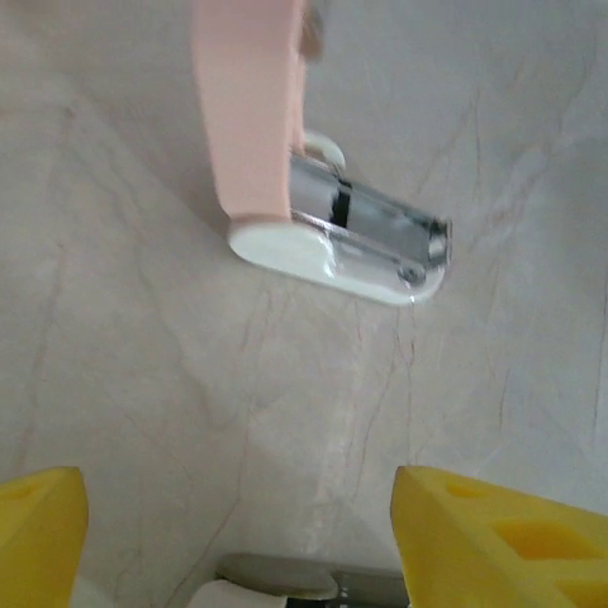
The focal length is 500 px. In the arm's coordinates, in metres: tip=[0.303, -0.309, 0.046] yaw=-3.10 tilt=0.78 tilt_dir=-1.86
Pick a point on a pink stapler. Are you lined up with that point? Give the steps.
Pink stapler: at (305, 222)
Going straight down, the gripper lands at: (203, 483)
Error right in the image ≈ 0.017 m
Error up in the image ≈ 0.058 m
Image right, in the arm's axes = (cos(yaw), sin(yaw)) = (cos(-3.10), sin(-3.10)) = (-0.999, -0.042)
Image up, in the arm's axes = (-sin(yaw), cos(yaw)) = (0.042, -0.999)
Move = error right * image right + error up * image up = 0.017 * (-0.999, -0.042) + 0.058 * (0.042, -0.999) = (-0.015, -0.059) m
New position = tip + move = (0.303, -0.309) + (-0.015, -0.059) = (0.288, -0.368) m
Length of the move = sqrt((-0.015)^2 + (-0.059)^2) = 0.061 m
Lined up (within 0.02 m)? 0.061 >= 0.02, so no
